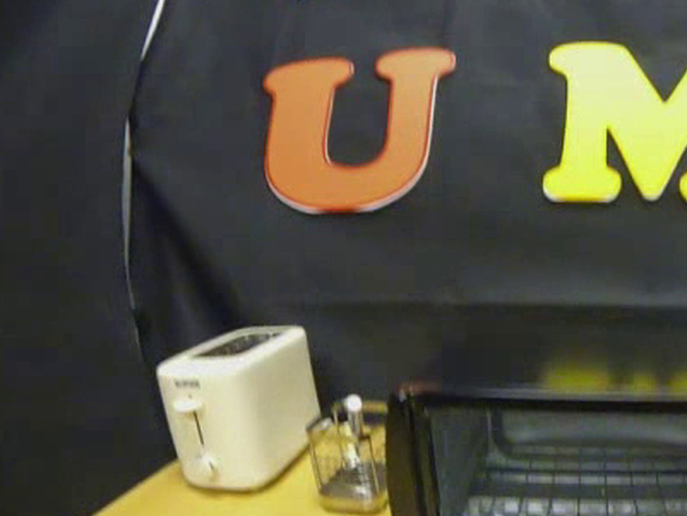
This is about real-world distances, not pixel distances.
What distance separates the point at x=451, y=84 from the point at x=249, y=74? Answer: 34.9 centimeters.
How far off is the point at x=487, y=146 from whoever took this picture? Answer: 75.1 centimeters.
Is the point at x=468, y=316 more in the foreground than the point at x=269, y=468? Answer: No.
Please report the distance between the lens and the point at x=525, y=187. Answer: 72.7 centimeters.
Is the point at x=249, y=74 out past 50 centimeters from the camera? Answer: Yes.
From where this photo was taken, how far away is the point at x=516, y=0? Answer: 74.7 centimeters.
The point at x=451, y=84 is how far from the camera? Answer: 77.5 centimeters.
